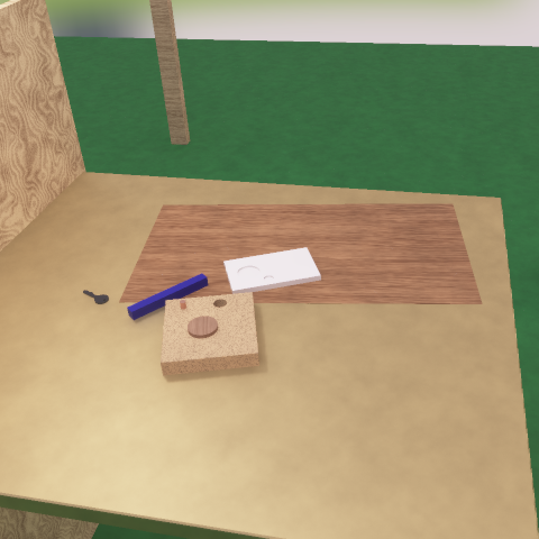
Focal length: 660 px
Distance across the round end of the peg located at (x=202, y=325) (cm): 5 cm
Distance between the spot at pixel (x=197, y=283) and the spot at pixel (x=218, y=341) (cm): 17 cm
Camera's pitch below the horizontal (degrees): 34 degrees
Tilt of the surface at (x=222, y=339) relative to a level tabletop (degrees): 0 degrees
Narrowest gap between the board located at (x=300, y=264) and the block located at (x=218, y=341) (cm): 3 cm
